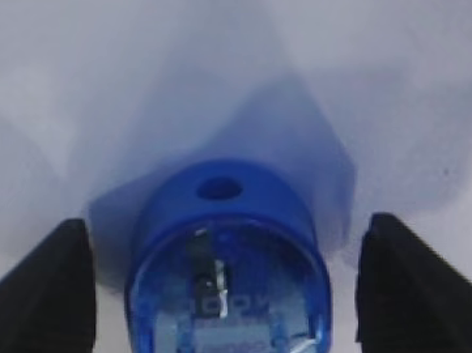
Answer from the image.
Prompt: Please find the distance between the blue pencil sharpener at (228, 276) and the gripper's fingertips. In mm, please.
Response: Around 14 millimetres

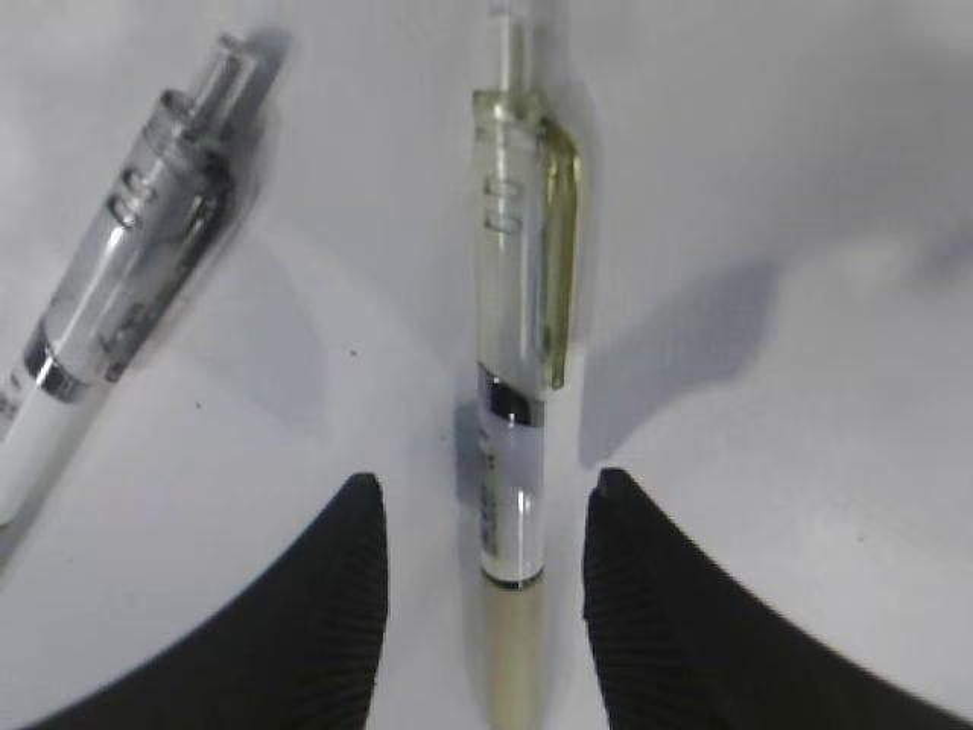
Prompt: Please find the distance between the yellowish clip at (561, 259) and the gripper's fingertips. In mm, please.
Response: Around 40 millimetres

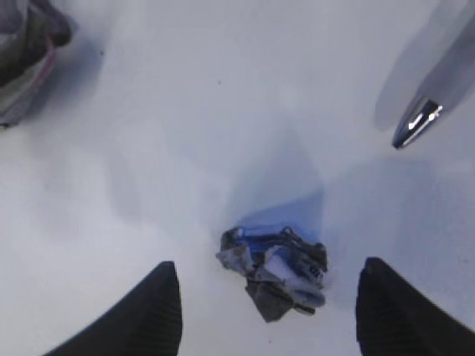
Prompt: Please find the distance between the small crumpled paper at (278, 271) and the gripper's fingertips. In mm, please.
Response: Around 4 millimetres

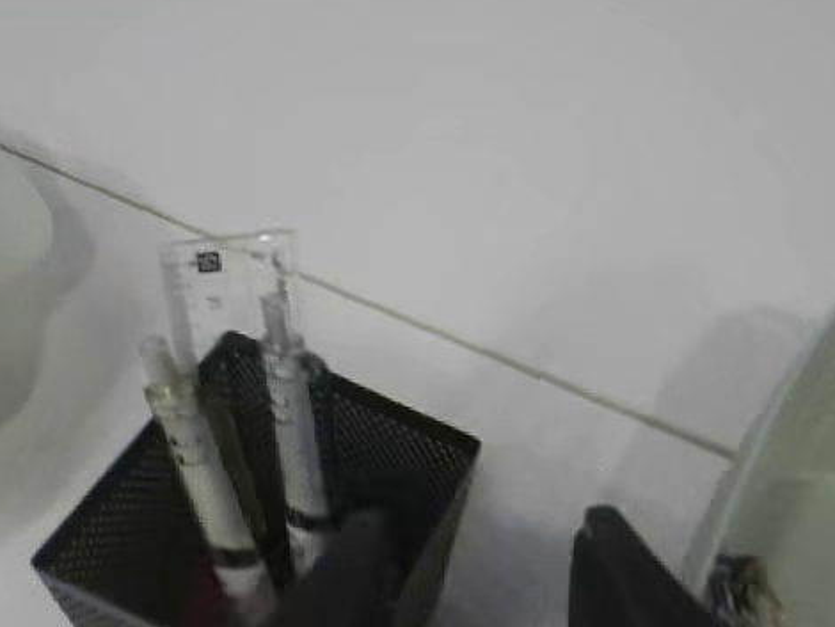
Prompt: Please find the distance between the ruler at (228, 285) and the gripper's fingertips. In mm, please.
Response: Around 112 millimetres

